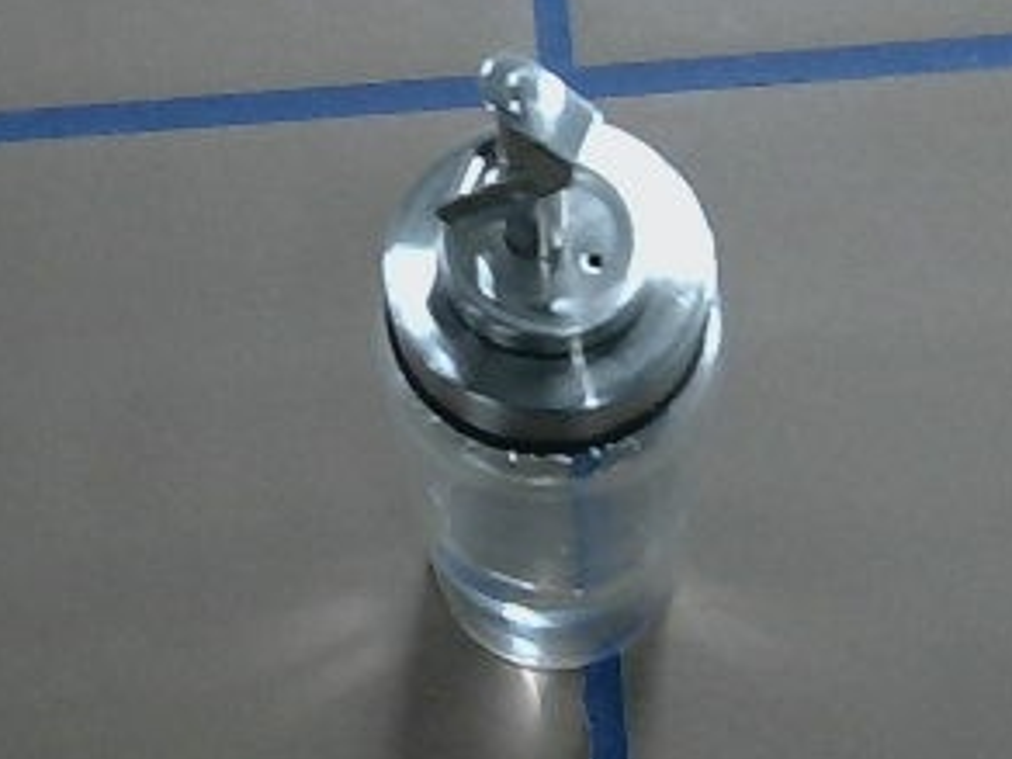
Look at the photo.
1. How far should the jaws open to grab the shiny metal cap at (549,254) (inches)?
2.1
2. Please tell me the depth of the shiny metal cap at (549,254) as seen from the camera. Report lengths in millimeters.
238
